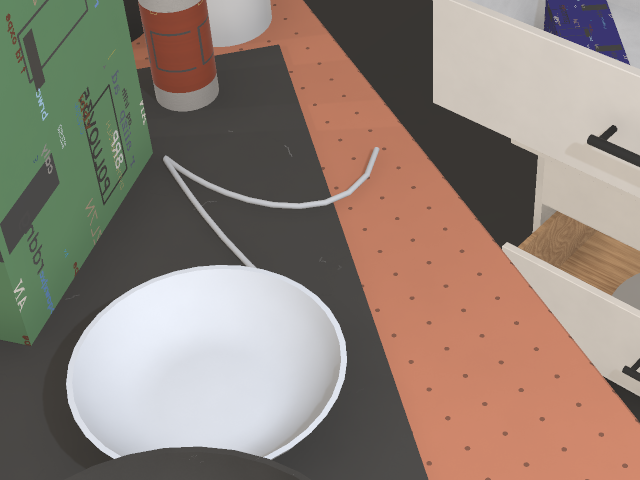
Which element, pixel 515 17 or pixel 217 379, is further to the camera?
pixel 515 17

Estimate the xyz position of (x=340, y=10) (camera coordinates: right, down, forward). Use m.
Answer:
(0.042, -0.467, 2.572)

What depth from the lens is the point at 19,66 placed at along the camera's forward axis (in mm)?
629

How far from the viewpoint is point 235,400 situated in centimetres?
64.7

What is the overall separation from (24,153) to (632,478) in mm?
343

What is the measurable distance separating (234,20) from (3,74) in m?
0.291

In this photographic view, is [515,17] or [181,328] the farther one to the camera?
[515,17]

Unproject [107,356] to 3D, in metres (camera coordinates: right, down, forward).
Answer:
(-0.111, 0.061, 0.659)

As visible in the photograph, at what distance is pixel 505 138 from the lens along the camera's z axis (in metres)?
2.236

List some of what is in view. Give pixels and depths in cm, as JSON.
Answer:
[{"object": "bowl", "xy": [207, 364], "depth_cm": 66.6}]

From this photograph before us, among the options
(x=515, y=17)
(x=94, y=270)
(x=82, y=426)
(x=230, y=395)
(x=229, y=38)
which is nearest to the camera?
(x=82, y=426)

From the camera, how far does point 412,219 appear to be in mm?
748

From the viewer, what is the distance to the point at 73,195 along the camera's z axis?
708 millimetres

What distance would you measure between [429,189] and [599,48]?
725mm

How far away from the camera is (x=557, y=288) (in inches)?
69.55

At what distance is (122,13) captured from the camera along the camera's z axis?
2.399 feet

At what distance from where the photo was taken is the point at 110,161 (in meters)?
0.748

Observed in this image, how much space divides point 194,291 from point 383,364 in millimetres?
110
